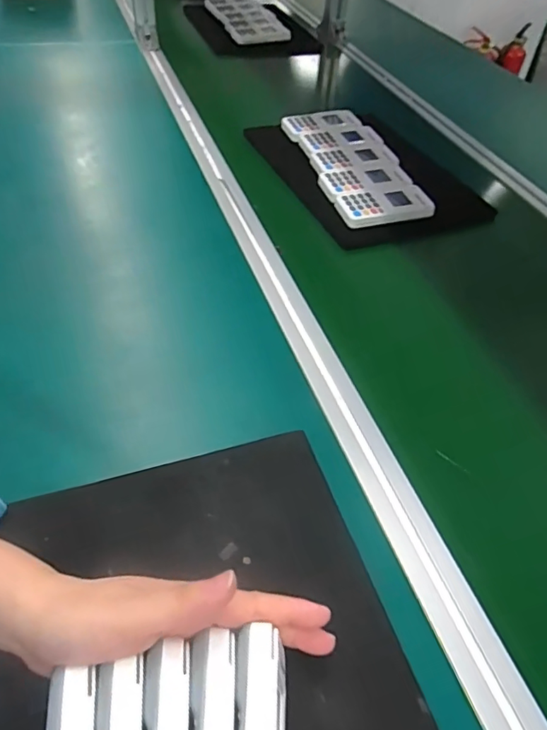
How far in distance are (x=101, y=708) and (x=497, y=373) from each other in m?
0.681

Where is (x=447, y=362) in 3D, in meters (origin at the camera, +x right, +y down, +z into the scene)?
(0.268, -0.004, 0.789)

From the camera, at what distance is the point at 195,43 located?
1154 mm

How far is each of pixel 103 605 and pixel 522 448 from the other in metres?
0.679

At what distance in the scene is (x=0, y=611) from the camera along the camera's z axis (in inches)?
10.66

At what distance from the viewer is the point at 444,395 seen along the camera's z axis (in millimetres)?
796

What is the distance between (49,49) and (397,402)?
97.0 centimetres

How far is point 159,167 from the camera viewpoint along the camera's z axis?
2.477 ft

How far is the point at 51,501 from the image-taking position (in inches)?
15.26

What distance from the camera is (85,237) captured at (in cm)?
63.1

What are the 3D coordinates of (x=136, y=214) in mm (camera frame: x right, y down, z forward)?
(-183, -200, 680)

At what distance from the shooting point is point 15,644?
270mm

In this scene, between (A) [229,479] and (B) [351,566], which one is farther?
(A) [229,479]

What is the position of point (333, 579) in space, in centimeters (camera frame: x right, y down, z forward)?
(4.3, 15.4, 36.8)

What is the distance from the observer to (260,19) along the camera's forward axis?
1142 millimetres

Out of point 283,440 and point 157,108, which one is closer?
point 283,440

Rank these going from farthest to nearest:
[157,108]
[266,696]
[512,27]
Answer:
[512,27]
[157,108]
[266,696]

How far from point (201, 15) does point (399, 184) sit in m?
0.834

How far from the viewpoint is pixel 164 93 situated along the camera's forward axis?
92.3 cm

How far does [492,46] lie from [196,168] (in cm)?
175.9

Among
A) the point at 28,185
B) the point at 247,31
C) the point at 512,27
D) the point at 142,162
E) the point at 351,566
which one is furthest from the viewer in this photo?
the point at 512,27

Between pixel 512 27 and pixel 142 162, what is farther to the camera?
pixel 512 27

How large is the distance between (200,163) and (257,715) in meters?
0.715
